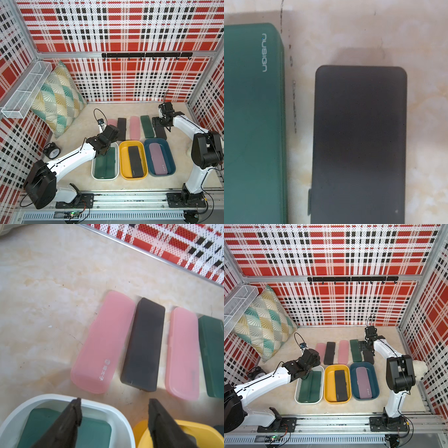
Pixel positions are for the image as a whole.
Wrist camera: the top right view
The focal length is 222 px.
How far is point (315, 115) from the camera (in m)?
0.168
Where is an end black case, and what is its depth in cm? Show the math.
Pixel: (358, 160)
Endpoints: (308, 200), (405, 201)
Span in pixels = √((405 − 308)² + (201 − 200)²) = 97 px
Physical span ≈ 7.0 cm
Depth = focal length × physical span ÷ span in pixels = 222 × 7.0 ÷ 97 = 16.0 cm
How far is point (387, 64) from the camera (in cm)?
19.2
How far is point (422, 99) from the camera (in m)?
0.188
